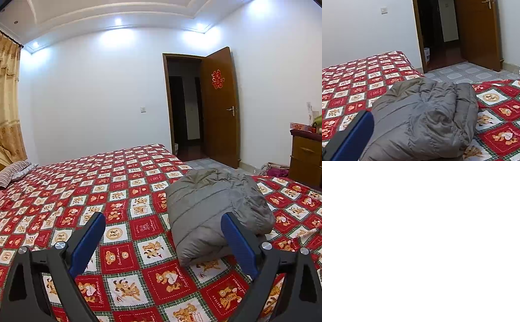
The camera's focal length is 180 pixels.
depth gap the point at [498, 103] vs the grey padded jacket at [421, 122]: 0.2 meters
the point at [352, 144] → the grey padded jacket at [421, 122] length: 0.2 meters
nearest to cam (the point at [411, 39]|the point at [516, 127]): The point at [516, 127]
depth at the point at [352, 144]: 0.1 meters
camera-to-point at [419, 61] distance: 2.7 meters
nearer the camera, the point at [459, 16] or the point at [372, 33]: The point at [372, 33]
